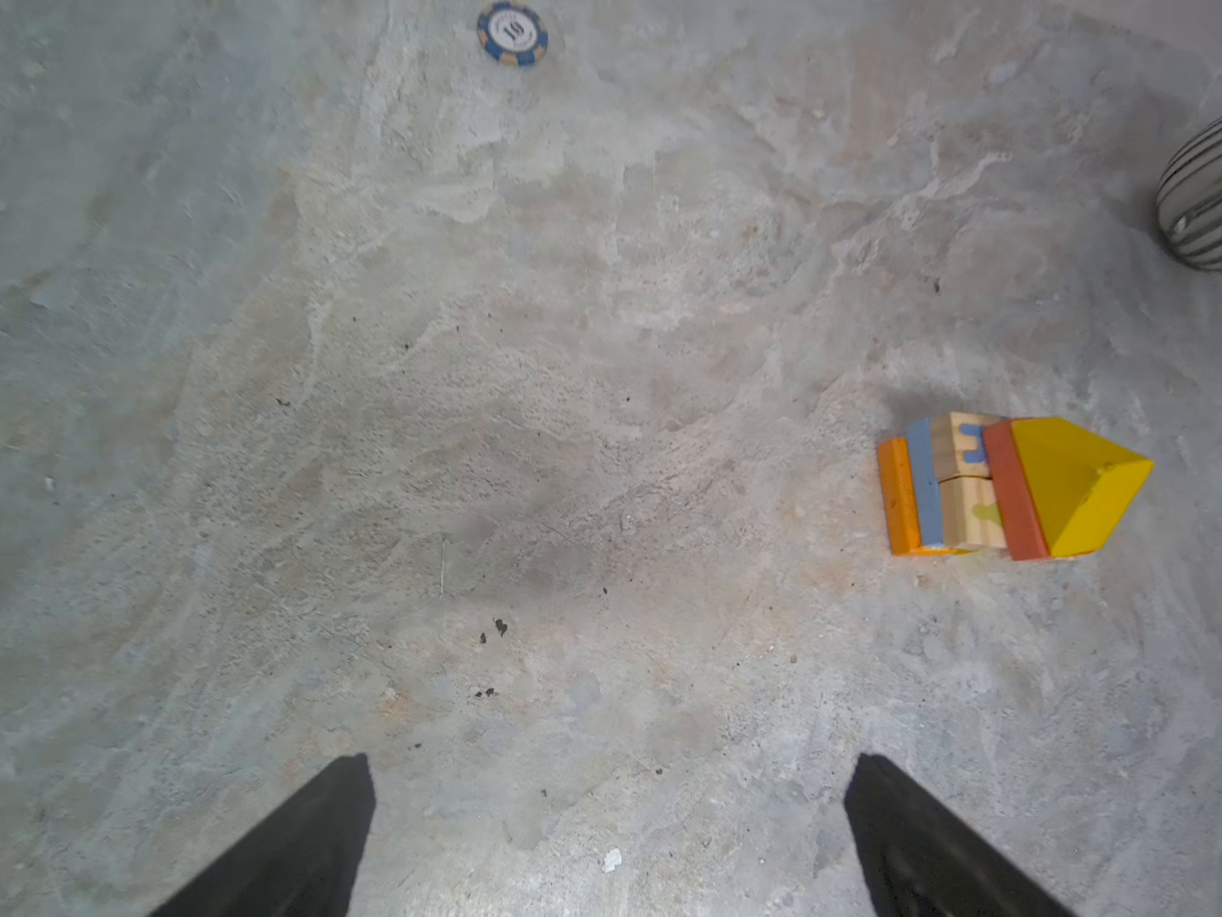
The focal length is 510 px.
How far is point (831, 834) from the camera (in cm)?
23.8
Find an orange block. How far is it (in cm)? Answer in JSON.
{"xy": [1010, 485], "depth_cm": 23.4}
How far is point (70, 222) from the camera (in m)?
0.232
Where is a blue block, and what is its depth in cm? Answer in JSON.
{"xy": [919, 434], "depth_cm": 26.7}
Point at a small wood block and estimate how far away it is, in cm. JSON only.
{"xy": [969, 501], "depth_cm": 23.9}
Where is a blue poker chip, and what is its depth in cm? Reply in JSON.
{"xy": [511, 30], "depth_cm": 29.9}
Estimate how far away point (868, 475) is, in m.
0.283
